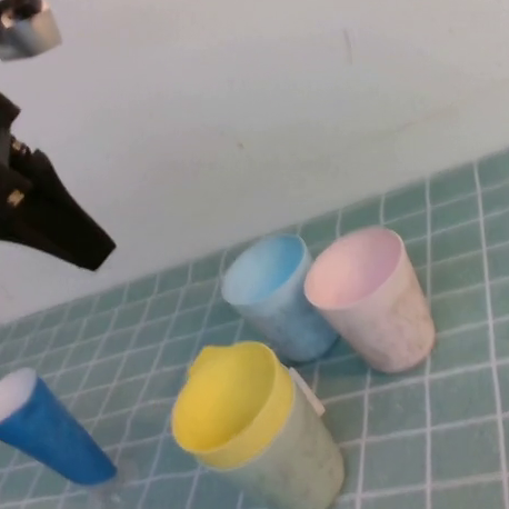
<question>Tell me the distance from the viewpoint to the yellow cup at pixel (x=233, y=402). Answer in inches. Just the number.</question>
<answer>17.0</answer>
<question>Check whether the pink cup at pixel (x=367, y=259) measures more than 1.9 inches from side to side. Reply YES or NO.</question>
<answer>YES</answer>
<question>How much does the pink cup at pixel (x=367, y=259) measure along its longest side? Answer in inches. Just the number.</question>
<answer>4.1</answer>
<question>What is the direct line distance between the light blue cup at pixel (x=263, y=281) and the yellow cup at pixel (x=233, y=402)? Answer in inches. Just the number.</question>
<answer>4.8</answer>
